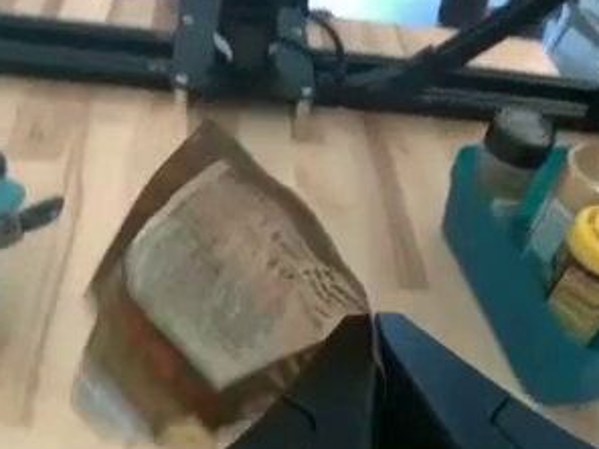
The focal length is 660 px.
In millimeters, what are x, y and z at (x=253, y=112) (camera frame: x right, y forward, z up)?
(-39, 577, 98)

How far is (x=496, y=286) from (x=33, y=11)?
19.66 inches

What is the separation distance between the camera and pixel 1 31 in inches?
22.97

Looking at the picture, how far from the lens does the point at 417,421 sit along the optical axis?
0.076m

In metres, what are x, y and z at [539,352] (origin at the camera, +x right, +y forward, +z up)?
(0.142, 0.382, -0.076)

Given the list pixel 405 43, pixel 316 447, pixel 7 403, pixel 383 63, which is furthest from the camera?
pixel 405 43

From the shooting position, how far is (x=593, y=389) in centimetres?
38.5

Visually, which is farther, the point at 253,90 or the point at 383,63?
the point at 383,63

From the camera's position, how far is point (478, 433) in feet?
0.213

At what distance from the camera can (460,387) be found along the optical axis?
7.6 cm

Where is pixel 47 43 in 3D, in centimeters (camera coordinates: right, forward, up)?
(-22.3, 58.9, 16.1)

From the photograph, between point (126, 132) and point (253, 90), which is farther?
point (253, 90)

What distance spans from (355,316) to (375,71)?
53.1 centimetres

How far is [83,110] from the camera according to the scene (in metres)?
0.541

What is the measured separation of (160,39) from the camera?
0.608m

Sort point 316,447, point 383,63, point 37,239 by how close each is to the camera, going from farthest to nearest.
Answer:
point 383,63, point 37,239, point 316,447

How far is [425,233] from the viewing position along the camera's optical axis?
0.496 metres

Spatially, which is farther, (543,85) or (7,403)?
(543,85)

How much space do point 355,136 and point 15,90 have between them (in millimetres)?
287

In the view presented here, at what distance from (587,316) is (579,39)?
8.626ft

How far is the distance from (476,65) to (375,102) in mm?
162

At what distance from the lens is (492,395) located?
7.4 centimetres
